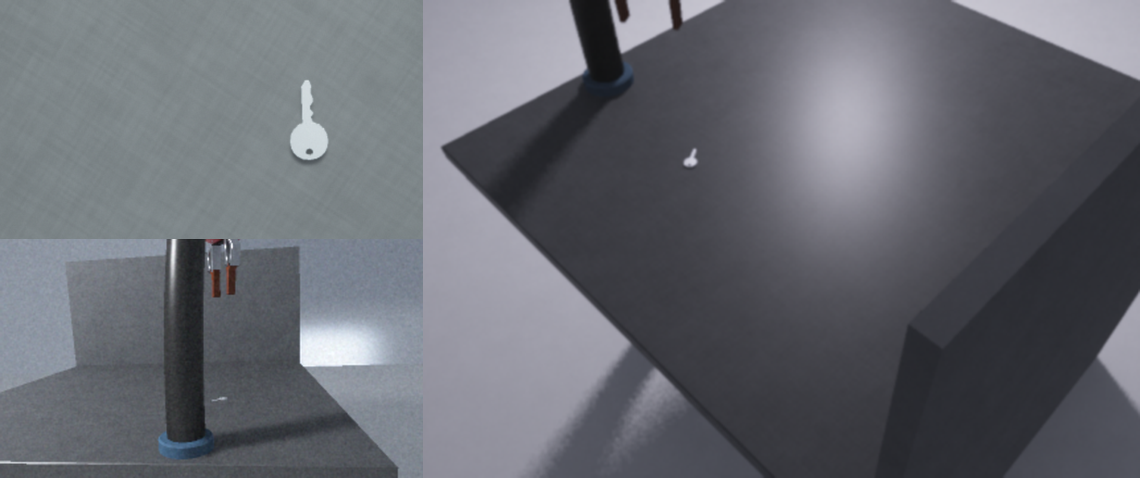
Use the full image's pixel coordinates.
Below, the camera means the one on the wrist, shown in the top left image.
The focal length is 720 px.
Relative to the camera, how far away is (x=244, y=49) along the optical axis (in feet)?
1.24

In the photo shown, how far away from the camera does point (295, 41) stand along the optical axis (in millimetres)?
375

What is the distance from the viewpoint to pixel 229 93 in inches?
15.05

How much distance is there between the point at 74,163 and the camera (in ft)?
1.30

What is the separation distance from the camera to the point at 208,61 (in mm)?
381

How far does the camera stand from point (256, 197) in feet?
1.28

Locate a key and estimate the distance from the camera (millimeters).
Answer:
(308, 130), 378 millimeters

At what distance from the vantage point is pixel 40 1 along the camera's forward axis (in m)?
0.39
